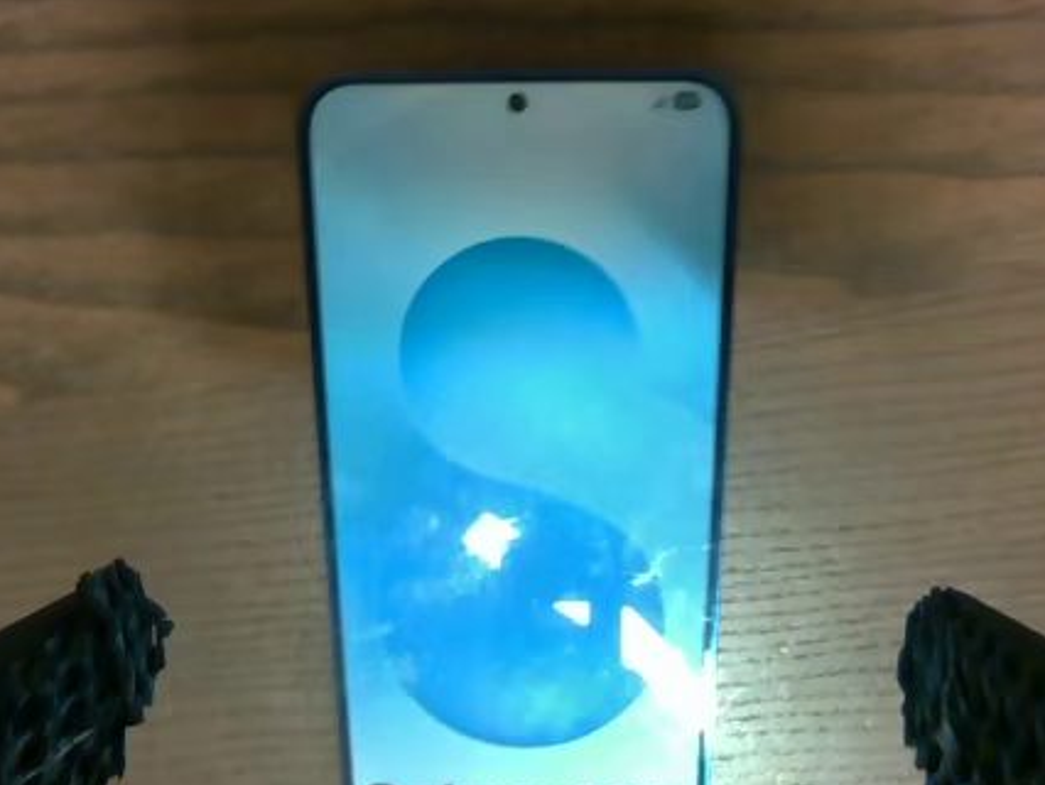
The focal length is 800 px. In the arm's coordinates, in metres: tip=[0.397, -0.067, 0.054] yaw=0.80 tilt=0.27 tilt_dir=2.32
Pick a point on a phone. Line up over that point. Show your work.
Phone: pixel (521, 197)
Going straight down, the gripper lands at: (521, 484)
Error right in the image ≈ 0.000 m
Error up in the image ≈ 0.052 m
Image right, in the arm's axes = (cos(yaw), sin(yaw)) = (cos(0.80), sin(0.80)) = (0.697, 0.717)
Image up, in the arm's axes = (-sin(yaw), cos(yaw)) = (-0.717, 0.697)
Move = error right · image right + error up · image up = 0.000 · (0.697, 0.717) + 0.052 · (-0.717, 0.697) = (-0.037, 0.036) m
Goal = tip + move = (0.397, -0.067) + (-0.037, 0.036) = (0.360, -0.031) m
Length of the move = √((-0.037)² + 0.036²) = 0.052 m
Lined up before moving (within 0.02 m)? 0.052 ≥ 0.02, so no
